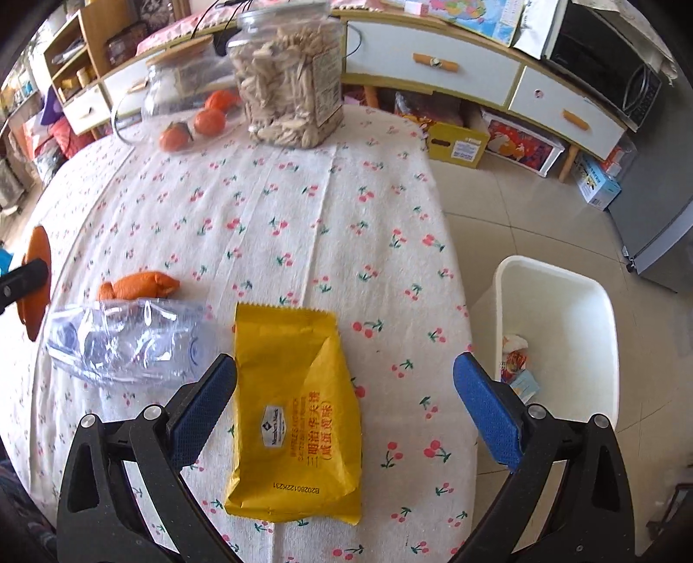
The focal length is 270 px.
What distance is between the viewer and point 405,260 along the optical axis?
0.636 feet

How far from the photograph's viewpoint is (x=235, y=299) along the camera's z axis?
0.565ft

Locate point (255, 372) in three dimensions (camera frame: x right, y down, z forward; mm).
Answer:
(-49, 48, 132)

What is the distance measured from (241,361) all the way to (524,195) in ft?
2.933

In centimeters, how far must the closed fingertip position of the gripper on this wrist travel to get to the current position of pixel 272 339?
4.3

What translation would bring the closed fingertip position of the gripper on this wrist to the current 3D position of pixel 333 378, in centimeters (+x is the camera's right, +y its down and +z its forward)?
(-0.8, 1.5, 0.7)

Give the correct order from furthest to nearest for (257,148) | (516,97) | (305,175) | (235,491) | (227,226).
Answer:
(516,97)
(257,148)
(305,175)
(227,226)
(235,491)

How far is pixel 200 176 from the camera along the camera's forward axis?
22.7 cm

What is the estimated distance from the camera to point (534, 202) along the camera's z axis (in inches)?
26.65

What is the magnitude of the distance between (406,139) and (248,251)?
0.682 ft

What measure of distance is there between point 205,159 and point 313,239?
0.558 feet

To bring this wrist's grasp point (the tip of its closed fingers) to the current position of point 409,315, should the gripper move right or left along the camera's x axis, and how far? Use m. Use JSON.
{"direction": "right", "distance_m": 0.041}

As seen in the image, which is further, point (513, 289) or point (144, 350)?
point (513, 289)

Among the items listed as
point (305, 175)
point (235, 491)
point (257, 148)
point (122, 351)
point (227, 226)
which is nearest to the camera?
point (235, 491)

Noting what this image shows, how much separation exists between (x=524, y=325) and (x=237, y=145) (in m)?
0.492

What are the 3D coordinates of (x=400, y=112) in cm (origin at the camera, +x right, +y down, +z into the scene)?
(15.1, -48.1, 63.4)

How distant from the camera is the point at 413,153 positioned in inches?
9.92

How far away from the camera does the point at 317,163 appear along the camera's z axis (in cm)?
23.0

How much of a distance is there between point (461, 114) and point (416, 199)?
0.828 metres

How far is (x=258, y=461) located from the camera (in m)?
0.111

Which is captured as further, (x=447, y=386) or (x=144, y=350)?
(x=447, y=386)

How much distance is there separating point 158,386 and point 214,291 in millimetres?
82

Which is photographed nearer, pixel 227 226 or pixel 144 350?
pixel 144 350

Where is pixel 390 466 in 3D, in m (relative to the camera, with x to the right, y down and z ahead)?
(0.026, 0.110, 0.131)

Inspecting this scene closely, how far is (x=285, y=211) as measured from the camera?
205 millimetres

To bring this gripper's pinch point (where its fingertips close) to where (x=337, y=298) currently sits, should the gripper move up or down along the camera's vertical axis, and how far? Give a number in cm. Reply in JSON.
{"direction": "up", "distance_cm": 2.6}

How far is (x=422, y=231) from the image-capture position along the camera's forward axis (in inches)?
8.15
